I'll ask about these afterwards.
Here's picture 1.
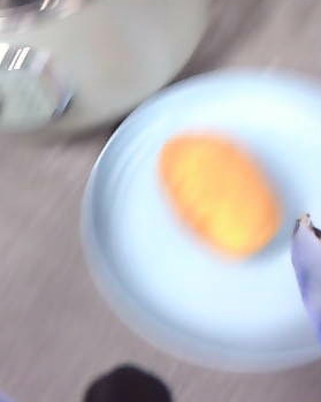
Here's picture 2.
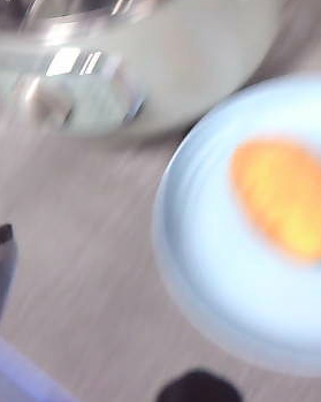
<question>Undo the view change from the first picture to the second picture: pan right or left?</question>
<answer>Right</answer>
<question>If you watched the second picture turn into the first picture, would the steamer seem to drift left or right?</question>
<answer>Left</answer>
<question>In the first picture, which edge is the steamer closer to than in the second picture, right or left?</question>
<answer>Left</answer>
